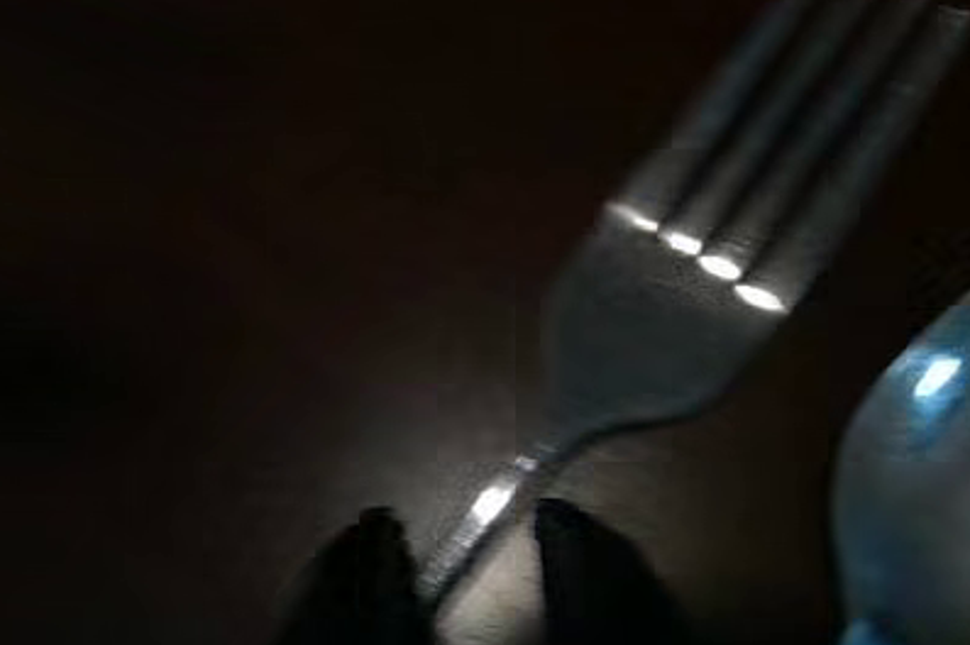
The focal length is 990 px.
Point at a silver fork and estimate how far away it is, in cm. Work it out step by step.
Position in the image: (731, 216)
Opposite edges: (597, 227), (754, 352)
Apparent span = √((754 − 597)² + (352 − 227)²) = 201 px
Actual span ≈ 2.3 cm
Distance = focal length × actual span / apparent span = 990 × 2.3 / 201 = 11.3 cm
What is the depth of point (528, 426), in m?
0.115
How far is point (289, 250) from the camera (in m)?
0.124
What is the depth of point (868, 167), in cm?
11.4
